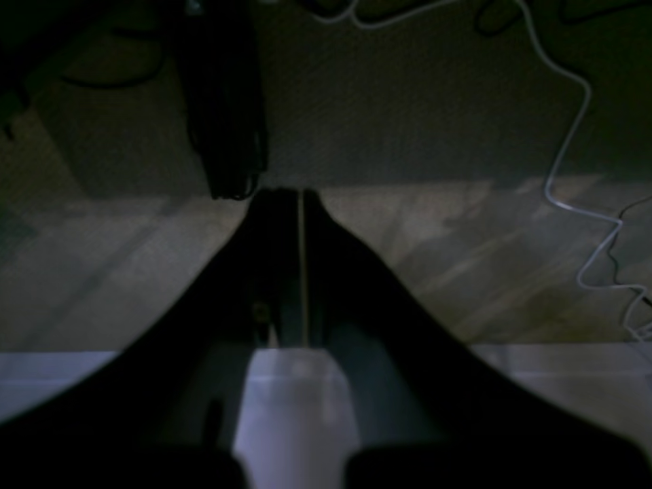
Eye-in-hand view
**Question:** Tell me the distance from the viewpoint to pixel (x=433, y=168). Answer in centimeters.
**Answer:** 71.9 centimeters

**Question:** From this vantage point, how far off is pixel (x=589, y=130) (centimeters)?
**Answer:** 68.5 centimeters

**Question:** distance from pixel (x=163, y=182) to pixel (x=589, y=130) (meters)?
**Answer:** 0.789 meters

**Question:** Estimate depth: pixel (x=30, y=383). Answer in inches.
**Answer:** 46.7 inches

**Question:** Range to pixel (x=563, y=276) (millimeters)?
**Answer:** 998 millimeters

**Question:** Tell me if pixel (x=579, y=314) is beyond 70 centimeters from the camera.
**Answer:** Yes

